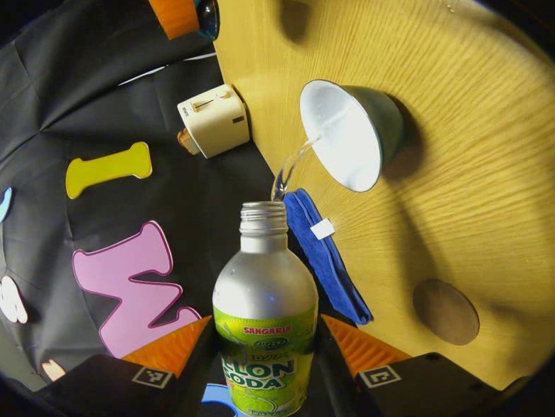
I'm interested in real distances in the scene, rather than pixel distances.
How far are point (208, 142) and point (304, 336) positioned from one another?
56.6 cm

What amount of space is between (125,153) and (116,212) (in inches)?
9.21

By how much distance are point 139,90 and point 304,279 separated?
0.91m

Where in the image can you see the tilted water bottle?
(265, 325)

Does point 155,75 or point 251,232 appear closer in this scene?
point 251,232

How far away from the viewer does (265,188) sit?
599 mm

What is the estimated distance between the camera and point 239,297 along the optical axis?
9.8cm

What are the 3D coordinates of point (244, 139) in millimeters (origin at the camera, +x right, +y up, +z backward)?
(-92, 226, -619)

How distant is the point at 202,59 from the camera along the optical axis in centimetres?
65.6

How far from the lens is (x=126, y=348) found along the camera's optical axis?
33.8cm

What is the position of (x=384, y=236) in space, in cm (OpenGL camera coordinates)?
(11.9, -3.5, -23.2)

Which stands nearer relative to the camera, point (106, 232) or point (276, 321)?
point (276, 321)

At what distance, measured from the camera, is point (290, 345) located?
0.10m

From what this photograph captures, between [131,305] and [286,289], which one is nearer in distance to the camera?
[286,289]

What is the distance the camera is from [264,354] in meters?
0.09

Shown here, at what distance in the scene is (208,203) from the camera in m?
0.55

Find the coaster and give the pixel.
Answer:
(445,312)

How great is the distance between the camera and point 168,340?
9.2cm

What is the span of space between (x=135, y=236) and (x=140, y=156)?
29.1cm
